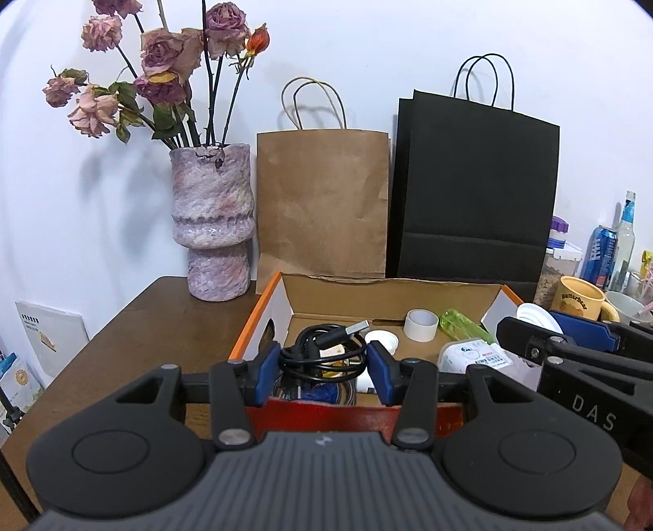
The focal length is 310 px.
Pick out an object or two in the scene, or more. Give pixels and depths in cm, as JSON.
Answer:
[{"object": "desk", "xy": [143, 327], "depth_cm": 38.9}, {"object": "brown bag", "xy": [323, 204], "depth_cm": 45.2}, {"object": "black bag", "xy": [478, 188], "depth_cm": 38.6}, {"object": "green bottle", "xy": [463, 325], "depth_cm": 38.0}, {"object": "vase", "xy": [212, 221], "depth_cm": 41.1}, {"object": "open cardboard box", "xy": [367, 286], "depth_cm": 41.5}]

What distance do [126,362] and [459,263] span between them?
0.483 m

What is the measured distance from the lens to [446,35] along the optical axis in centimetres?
38.4

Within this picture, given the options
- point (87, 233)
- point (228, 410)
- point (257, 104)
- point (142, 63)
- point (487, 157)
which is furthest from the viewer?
point (87, 233)

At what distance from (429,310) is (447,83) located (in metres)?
0.386

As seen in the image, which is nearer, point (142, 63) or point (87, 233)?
point (142, 63)

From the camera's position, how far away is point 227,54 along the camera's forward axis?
0.930 ft

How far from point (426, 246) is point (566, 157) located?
40.8 centimetres

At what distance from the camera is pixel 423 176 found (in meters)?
0.387

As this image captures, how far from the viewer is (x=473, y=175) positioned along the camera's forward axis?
0.380 meters

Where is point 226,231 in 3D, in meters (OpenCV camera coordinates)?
(-0.142, -0.059, 0.423)

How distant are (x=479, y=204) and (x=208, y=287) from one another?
0.432 metres

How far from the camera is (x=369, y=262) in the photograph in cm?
46.9

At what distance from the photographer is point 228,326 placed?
1.348 ft

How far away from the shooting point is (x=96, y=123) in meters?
0.268

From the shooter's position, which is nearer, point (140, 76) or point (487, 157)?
point (140, 76)

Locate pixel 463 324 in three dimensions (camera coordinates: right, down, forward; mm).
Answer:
(189, 70, 382)

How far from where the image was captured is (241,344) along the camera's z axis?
257mm
